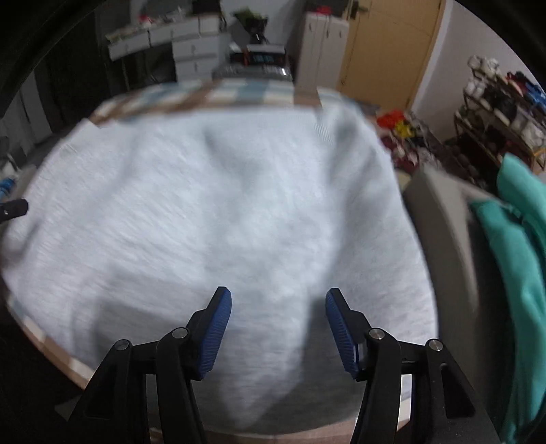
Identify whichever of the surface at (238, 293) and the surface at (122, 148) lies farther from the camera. surface at (122, 148)
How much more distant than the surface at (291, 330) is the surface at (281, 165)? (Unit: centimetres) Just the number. 7.4
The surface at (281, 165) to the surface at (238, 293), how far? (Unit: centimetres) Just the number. 12.8
